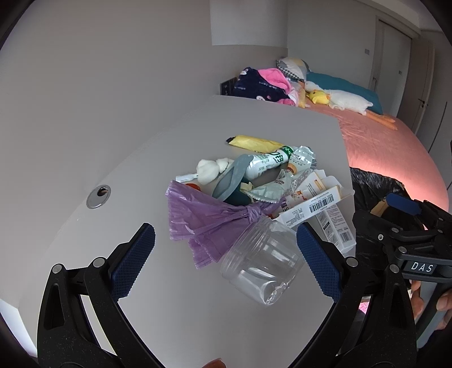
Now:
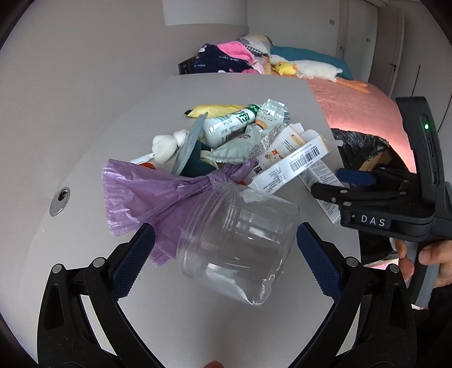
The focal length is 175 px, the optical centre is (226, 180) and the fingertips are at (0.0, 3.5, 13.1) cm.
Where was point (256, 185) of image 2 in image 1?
[281, 219]
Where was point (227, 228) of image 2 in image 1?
[257, 248]
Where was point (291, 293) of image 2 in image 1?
[295, 303]
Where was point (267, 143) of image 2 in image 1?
[295, 186]
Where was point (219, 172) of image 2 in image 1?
[255, 206]
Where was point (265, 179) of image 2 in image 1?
[288, 216]
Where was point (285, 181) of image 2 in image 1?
[303, 219]
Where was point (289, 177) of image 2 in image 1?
[307, 216]
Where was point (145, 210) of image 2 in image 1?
[199, 226]
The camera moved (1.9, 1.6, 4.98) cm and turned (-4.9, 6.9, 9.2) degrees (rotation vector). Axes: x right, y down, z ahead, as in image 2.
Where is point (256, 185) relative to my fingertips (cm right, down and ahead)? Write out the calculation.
Match in image 1: (281, 219)
Lens distortion: too large to triangulate
Estimated depth ≈ 15.8 cm
Right of the camera = (x - centre x) * depth / focal length = (256 - 226) * 15.8 / 175 = 2.7 cm
Down from the camera = (y - centre y) * depth / focal length = (185 - 180) * 15.8 / 175 = 0.5 cm
From the fingertips = (right, down, depth) - fingertips = (2.7, 0.5, 15.8) - (0.0, 3.5, 13.1) = (2.7, -3.0, 2.7) cm
Is that point where the fingertips would close? no
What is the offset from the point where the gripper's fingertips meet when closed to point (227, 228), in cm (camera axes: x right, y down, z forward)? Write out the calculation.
Match in image 1: (257, 248)
Lens distortion: too large to triangulate
Estimated depth ≈ 10.1 cm
Right of the camera = (x - centre x) * depth / focal length = (227 - 226) * 10.1 / 175 = 0.1 cm
Down from the camera = (y - centre y) * depth / focal length = (228 - 180) * 10.1 / 175 = 2.8 cm
From the fingertips = (right, down, depth) - fingertips = (0.1, 2.8, 10.1) - (0.0, 3.5, 13.1) = (0.1, -0.7, -3.0) cm
Is that point where the fingertips would close? maybe
